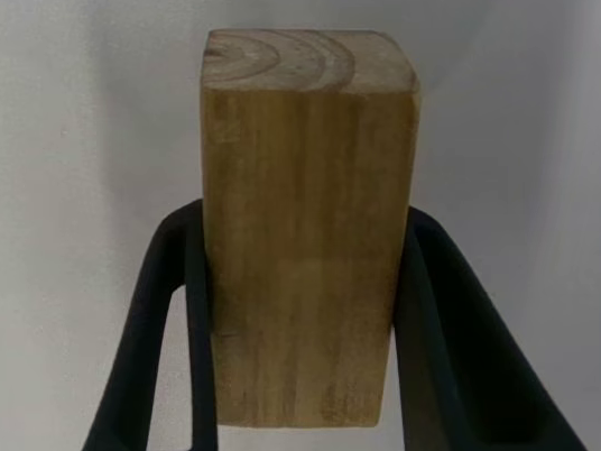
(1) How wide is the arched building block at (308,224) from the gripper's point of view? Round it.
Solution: 1 inch
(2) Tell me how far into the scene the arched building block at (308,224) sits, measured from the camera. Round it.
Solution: 4 inches
